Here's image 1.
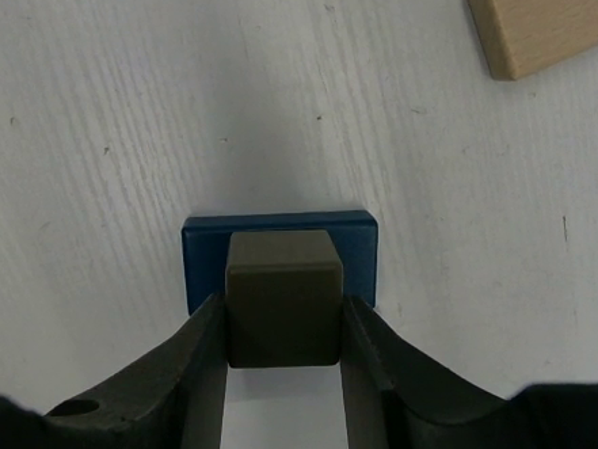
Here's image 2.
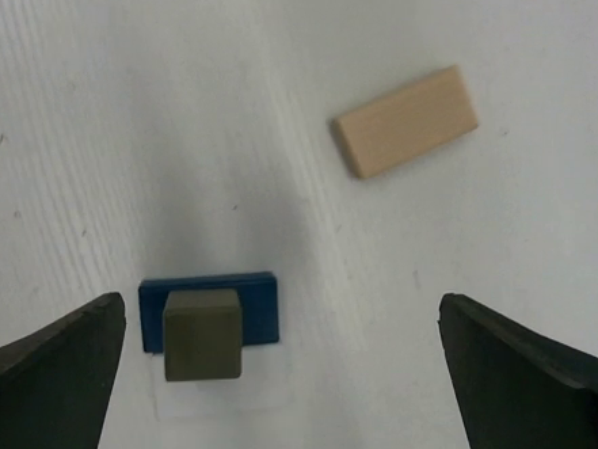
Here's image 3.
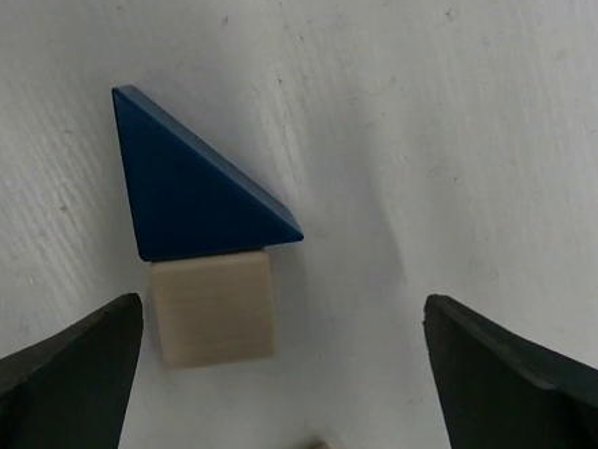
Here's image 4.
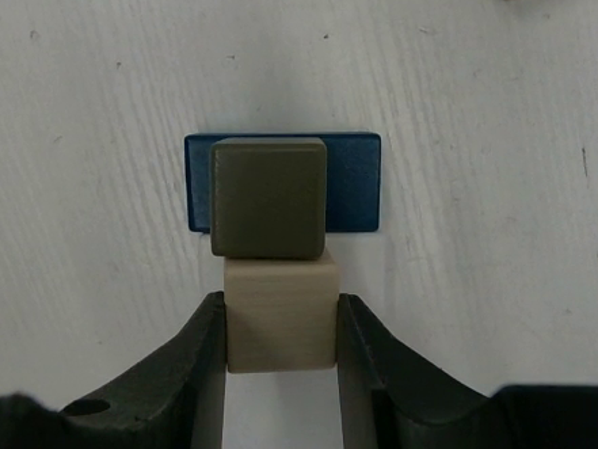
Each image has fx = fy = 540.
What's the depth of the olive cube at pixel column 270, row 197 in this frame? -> Approx. 131 millimetres.
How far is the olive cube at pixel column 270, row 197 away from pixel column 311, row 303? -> Approx. 29 millimetres.
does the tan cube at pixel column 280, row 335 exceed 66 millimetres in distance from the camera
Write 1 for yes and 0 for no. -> 1
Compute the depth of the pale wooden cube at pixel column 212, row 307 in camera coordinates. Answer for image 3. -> Approx. 131 millimetres.
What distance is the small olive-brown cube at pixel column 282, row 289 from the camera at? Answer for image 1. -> Approx. 131 millimetres.
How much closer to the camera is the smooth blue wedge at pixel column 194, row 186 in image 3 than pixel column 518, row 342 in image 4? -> 63 millimetres.
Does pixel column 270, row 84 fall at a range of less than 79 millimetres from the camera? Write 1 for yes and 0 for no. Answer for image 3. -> 0
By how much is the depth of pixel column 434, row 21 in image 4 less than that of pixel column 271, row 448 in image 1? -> 29 millimetres.
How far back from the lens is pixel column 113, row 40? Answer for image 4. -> Approx. 165 millimetres.
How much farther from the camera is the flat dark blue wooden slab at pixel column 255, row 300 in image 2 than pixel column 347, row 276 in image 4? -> 47 millimetres.
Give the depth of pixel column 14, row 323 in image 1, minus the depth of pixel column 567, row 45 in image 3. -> 27 millimetres.
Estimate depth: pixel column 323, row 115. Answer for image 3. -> Approx. 141 millimetres.
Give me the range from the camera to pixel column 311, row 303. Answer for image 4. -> Approx. 137 millimetres.
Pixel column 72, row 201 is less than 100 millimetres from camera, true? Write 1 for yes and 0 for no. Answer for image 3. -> 0
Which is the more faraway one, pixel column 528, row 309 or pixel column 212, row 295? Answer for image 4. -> Pixel column 528, row 309.
